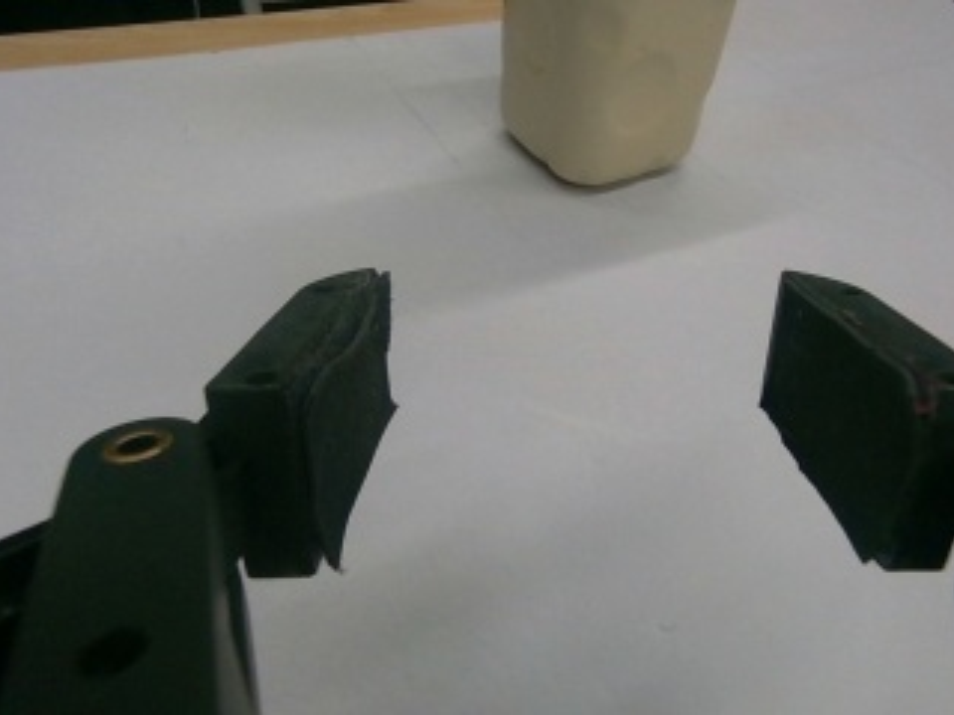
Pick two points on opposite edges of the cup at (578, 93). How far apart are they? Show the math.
Actual size ~ 9.6 cm
Edges: (502, 93), (708, 93)
Apparent size = 708 - 502 = 206 px
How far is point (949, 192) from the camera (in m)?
0.348
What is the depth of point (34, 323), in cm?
21.9
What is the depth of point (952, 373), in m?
0.078
